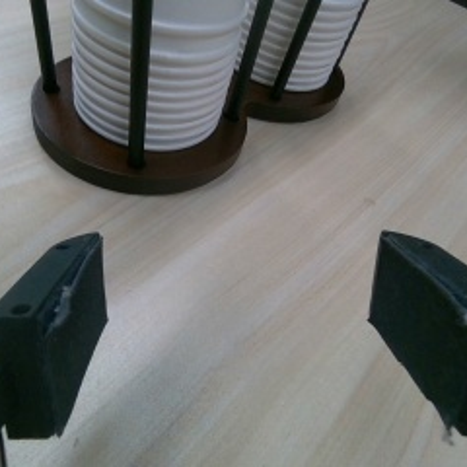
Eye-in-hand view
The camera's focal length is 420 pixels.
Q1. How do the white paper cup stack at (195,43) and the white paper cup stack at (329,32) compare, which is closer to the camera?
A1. The white paper cup stack at (195,43).

